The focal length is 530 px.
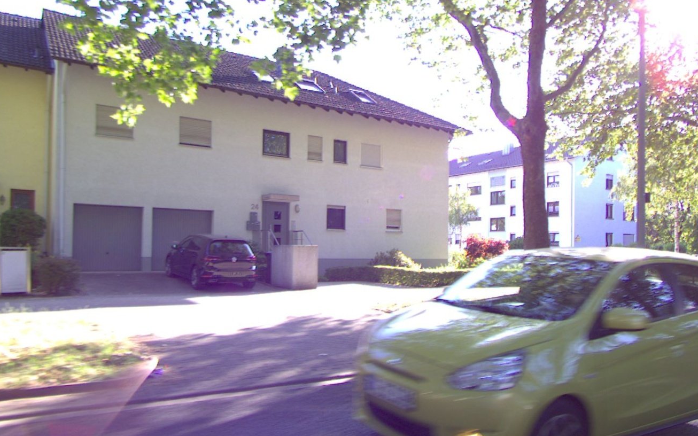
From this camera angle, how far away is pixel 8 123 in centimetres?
1701

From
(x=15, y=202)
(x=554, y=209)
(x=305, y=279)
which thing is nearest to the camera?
(x=305, y=279)

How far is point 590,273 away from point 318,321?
4756 mm

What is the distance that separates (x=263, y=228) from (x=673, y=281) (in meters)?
16.4

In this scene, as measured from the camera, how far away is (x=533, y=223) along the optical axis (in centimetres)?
1162

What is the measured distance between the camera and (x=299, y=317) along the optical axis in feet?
30.7

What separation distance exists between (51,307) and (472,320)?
28.2ft

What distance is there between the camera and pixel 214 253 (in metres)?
14.1

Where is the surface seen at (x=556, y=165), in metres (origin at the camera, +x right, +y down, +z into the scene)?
(20.07, -4.82, 52.12)

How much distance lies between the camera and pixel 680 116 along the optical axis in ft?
61.9

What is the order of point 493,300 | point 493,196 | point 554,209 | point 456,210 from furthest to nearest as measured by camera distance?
1. point 493,196
2. point 554,209
3. point 456,210
4. point 493,300

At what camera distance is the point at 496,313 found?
411 centimetres

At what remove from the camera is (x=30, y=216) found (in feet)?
51.1

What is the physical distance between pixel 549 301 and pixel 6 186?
1816 centimetres

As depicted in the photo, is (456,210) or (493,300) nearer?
(493,300)

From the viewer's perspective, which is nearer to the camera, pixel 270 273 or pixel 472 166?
pixel 270 273

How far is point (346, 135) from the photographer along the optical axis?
74.7ft

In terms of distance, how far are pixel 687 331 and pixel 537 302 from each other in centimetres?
111

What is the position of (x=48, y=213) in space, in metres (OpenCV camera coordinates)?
(-9.74, -0.13, 16.77)

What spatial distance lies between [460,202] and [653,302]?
37110 mm

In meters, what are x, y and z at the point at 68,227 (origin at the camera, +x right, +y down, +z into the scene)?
(-9.00, 0.30, 16.59)

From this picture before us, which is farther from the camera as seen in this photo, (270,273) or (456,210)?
(456,210)

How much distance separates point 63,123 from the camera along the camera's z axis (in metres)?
16.6
